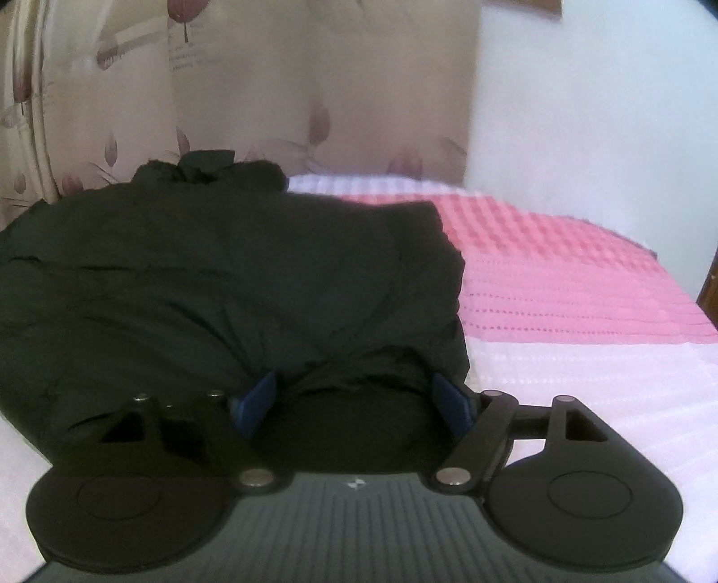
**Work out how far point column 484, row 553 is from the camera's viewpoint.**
38 millimetres

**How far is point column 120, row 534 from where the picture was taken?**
34 millimetres

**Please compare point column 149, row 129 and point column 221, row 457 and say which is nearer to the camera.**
point column 221, row 457

